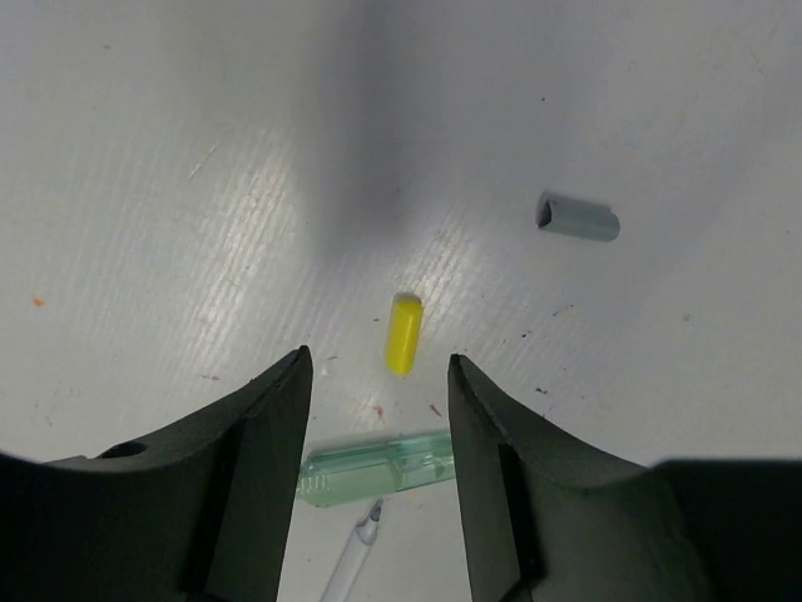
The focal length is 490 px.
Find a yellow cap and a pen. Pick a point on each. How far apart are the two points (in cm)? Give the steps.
Yellow cap: at (407, 307), depth ~ 20.6 cm
Pen: at (364, 536), depth ~ 26.5 cm
Gap across the image ~ 12.6 cm
Depth gap = 26.5 - 20.6 = 5.9 cm
Straight-line distance = sqrt(gap across the image**2 + depth gap**2) = sqrt(12.6**2 + 5.9**2) = 13.9 cm
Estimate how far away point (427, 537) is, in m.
0.273
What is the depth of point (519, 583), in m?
0.070
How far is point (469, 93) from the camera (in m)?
0.176
